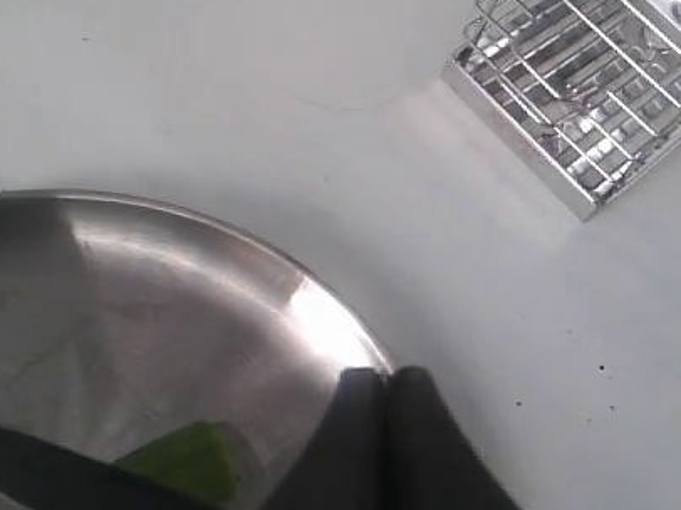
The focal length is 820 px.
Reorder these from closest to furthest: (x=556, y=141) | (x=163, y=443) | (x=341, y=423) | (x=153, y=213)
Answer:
1. (x=341, y=423)
2. (x=163, y=443)
3. (x=153, y=213)
4. (x=556, y=141)

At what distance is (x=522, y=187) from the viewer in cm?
38.2

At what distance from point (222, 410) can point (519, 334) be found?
125mm

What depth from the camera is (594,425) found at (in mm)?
330

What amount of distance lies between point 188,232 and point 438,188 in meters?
0.115

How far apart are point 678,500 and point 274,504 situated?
0.934 ft

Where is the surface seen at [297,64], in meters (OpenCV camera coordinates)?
(-0.021, -0.091, 0.392)

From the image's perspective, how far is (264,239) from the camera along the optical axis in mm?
337

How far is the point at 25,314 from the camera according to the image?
0.309 meters

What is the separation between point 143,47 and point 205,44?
0.094 ft

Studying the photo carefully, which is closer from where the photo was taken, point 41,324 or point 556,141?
point 41,324

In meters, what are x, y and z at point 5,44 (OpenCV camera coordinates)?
(-0.149, -0.094, 0.374)

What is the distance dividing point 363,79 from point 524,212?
3.92 inches

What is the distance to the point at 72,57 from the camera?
378 millimetres

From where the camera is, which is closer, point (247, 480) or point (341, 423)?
point (341, 423)

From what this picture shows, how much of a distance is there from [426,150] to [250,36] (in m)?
0.105

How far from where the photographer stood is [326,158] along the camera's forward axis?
1.202 ft

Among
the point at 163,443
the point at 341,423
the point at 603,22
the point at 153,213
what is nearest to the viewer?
the point at 341,423

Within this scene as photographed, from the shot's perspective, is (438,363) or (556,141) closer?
(438,363)

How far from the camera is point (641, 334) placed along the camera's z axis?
35.6 centimetres

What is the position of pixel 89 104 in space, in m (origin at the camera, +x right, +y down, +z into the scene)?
(-0.110, -0.066, 0.365)

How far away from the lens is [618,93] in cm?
41.5

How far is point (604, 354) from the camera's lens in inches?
13.69
